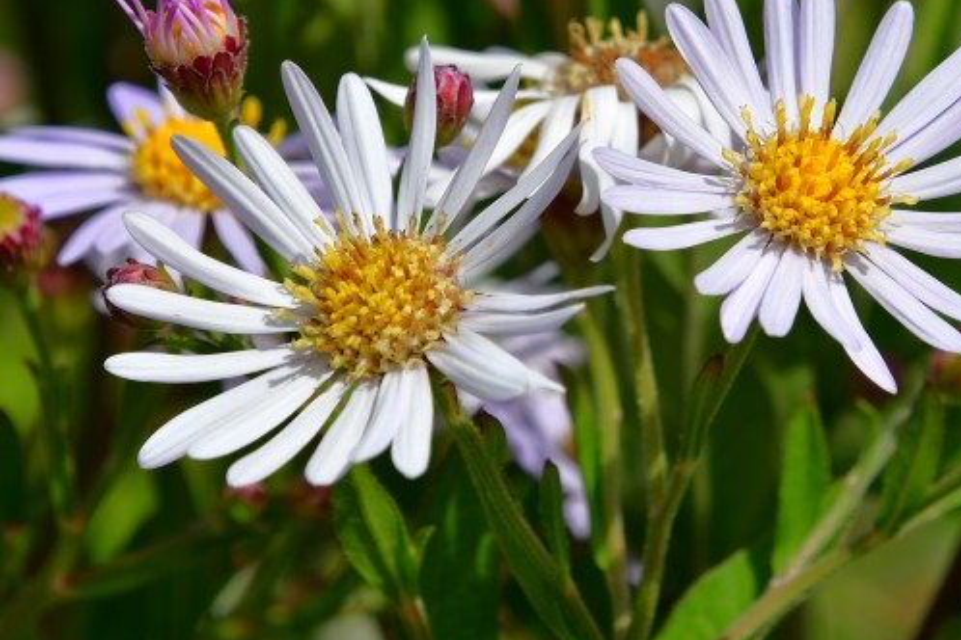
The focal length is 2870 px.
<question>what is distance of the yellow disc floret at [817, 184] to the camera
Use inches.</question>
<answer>Estimated at 7.6 in.</answer>
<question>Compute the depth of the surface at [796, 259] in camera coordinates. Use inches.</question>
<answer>Somewhere near 7.7 in.</answer>
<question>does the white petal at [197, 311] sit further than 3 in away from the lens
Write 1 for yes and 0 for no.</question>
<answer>1</answer>
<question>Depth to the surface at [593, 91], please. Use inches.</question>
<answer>8.3 in.</answer>
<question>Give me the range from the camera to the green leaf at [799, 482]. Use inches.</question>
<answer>Maybe 8.2 in.</answer>
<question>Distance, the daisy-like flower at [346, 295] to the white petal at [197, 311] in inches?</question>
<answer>0.4 in or so.</answer>
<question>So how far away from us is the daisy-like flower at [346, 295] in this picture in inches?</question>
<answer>I'd say 7.7 in.</answer>
